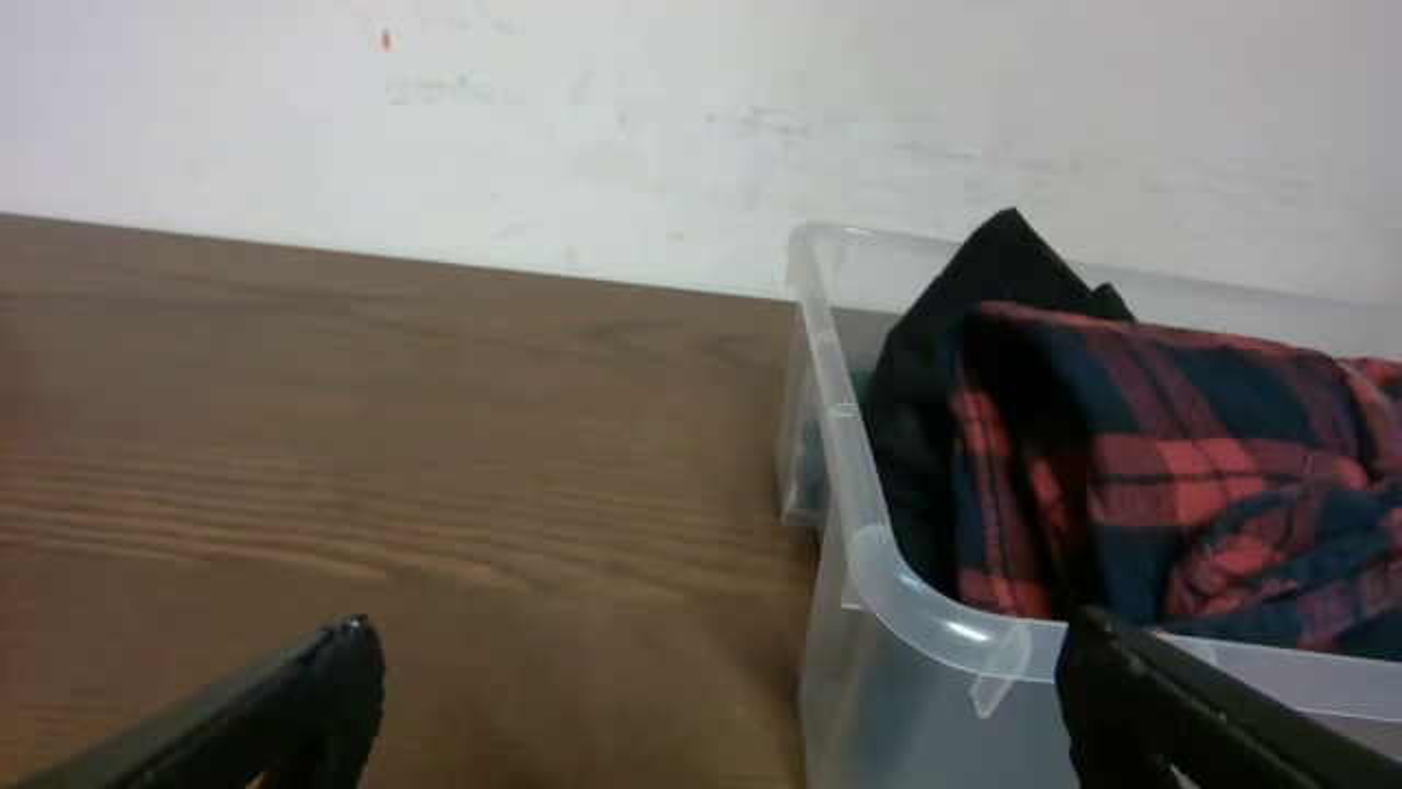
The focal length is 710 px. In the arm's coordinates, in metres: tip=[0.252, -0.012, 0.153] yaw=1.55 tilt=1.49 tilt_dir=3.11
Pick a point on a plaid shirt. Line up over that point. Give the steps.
Plaid shirt: pixel (1179, 456)
Where the gripper would land: below the image
Gap right in the image ≈ 0.143 m
Gap up in the image ≈ 0.103 m
Image right, in the arm's axes = (cos(yaw), sin(yaw)) = (cos(1.55), sin(1.55)) = (0.021, 1.000)
Image up, in the arm's axes = (-sin(yaw), cos(yaw)) = (-1.000, 0.021)
Move = gap right * image right + gap up * image up = 0.143 * (0.021, 1.000) + 0.103 * (-1.000, 0.021) = (-0.100, 0.145) m
Goal = tip + move = (0.252, -0.012) + (-0.100, 0.145) = (0.152, 0.133) m
Length of the move = sqrt((-0.100)^2 + 0.145^2) = 0.176 m
Lined up before the move (within 0.02 m)? 0.176 >= 0.02, so no
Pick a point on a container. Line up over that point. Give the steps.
Container: pixel (927, 691)
Where the gripper would land: below the image
Gap right in the image ≈ 0.066 m
Gap up in the image ≈ 0.048 m
Image right, in the arm's axes = (cos(yaw), sin(yaw)) = (cos(1.55), sin(1.55)) = (0.021, 1.000)
Image up, in the arm's axes = (-sin(yaw), cos(yaw)) = (-1.000, 0.021)
Move = gap right * image right + gap up * image up = 0.066 * (0.021, 1.000) + 0.048 * (-1.000, 0.021) = (-0.047, 0.067) m
Goal = tip + move = (0.252, -0.012) + (-0.047, 0.067) = (0.205, 0.055) m
Length of the move = sqrt((-0.047)^2 + 0.067^2) = 0.082 m
Lined up before the move (within 0.02 m)? 0.082 >= 0.02, so no
